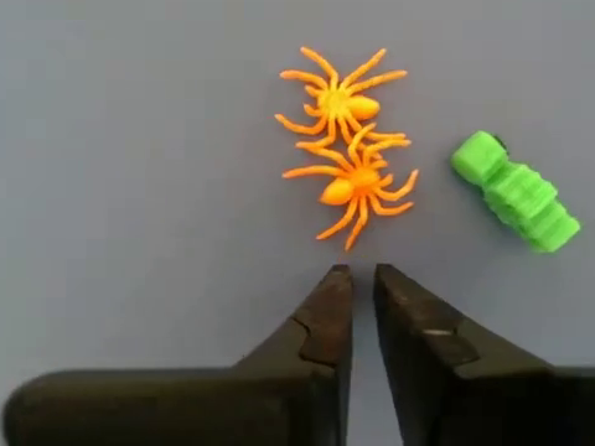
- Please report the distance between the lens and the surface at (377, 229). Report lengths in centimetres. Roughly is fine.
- Estimated at 11 centimetres.
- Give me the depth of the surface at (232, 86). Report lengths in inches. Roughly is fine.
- Somewhere near 4 inches.
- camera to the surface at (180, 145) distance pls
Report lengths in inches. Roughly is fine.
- 4 inches, roughly.
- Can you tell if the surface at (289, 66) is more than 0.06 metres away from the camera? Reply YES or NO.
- YES
